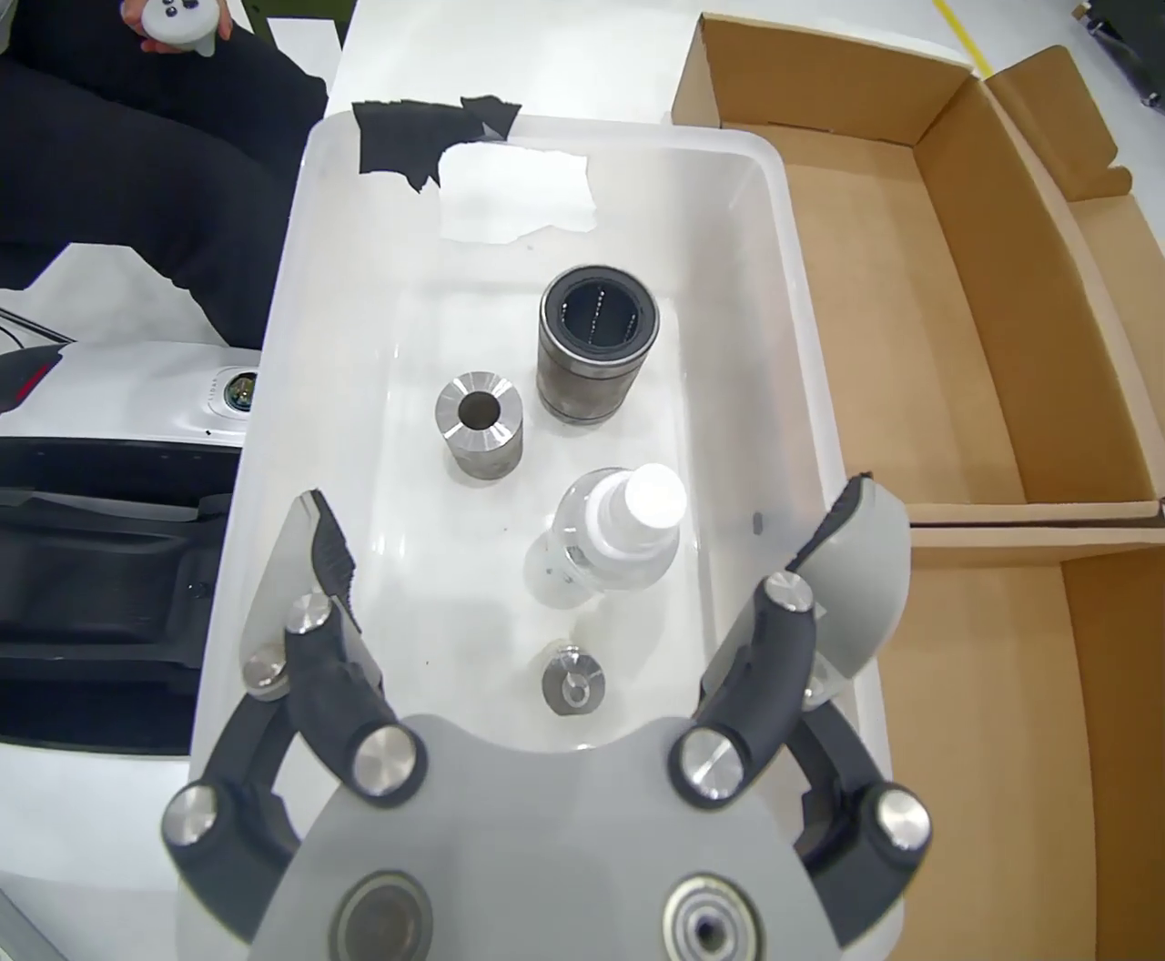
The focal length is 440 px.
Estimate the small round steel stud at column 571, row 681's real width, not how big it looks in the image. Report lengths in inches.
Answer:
0.9
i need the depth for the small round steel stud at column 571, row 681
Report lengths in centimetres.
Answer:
16.0
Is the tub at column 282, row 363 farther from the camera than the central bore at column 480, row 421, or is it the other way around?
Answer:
central bore
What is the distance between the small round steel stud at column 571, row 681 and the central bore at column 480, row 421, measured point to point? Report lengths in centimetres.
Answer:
11.4
